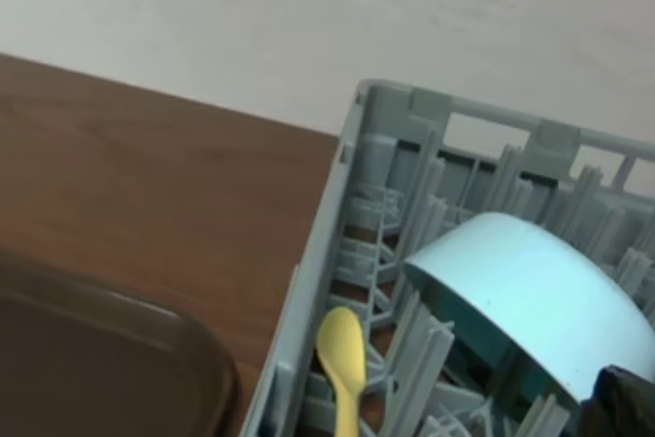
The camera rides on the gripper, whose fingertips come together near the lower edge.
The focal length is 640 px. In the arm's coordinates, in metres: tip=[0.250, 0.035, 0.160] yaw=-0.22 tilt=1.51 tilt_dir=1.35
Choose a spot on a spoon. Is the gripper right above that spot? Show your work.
Spoon: at (347, 414)
Going straight down, the gripper lands: below the picture
Offset right in the picture ≈ 0.058 m
Offset up in the picture ≈ 0.138 m
Picture right, in the arm's axes = (cos(yaw), sin(yaw)) = (cos(-0.22), sin(-0.22)) = (0.976, -0.218)
Picture up, in the arm's axes = (-sin(yaw), cos(yaw)) = (0.218, 0.976)
Move = offset right * picture right + offset up * picture up = 0.058 * (0.976, -0.218) + 0.138 * (0.218, 0.976) = (0.087, 0.122) m
Goal = tip + move = (0.250, 0.035) + (0.087, 0.122) = (0.337, 0.157) m
Length of the move = sqrt(0.087^2 + 0.122^2) = 0.150 m
Lined up (within 0.02 m)? 0.150 >= 0.02, so no
